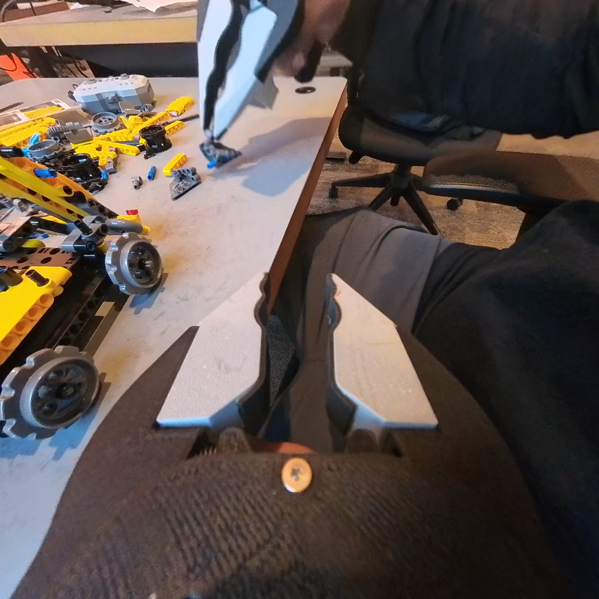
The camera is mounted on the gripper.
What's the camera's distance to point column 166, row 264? Roughly 19.3 cm from the viewpoint.
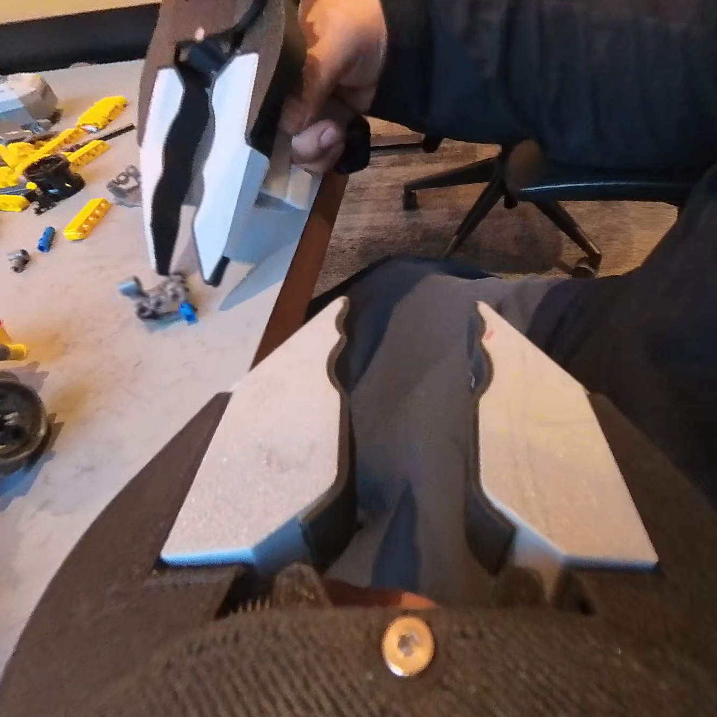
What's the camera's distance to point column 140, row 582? Roughly 6.5 cm from the viewpoint.
